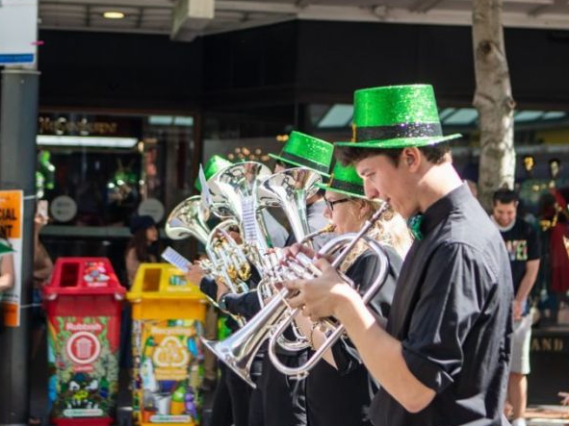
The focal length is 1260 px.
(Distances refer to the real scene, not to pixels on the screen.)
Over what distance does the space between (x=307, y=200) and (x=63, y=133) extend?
8607mm

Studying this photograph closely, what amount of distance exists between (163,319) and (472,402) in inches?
228

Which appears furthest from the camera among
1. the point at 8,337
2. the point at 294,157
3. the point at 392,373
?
the point at 8,337

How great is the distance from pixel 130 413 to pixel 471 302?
6.17 metres

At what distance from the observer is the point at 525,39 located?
13645 mm

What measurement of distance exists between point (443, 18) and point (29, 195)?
5.99 metres

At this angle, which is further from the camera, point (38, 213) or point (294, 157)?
point (38, 213)

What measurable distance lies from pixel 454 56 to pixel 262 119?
7.16 ft

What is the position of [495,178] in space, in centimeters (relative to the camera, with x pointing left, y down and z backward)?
(-153, -25, -917)

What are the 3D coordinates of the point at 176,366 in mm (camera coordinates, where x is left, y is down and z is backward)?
(772, 1102, -9063)

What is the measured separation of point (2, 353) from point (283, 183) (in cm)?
365

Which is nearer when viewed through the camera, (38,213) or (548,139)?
(38,213)

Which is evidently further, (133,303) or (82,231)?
(82,231)

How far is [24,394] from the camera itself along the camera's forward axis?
9.03 meters

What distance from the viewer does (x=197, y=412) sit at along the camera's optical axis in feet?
30.1

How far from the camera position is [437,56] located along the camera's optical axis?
13517 millimetres

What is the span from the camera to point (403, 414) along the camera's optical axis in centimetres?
346

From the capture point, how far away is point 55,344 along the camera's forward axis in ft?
29.7

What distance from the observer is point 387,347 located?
3.27m

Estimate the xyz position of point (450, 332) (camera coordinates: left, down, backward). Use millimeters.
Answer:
(-426, 307, -3249)

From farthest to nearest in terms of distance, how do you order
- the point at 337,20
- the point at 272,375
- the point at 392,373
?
the point at 337,20, the point at 272,375, the point at 392,373

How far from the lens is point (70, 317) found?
29.6 feet

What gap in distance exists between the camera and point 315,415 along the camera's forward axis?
184 inches
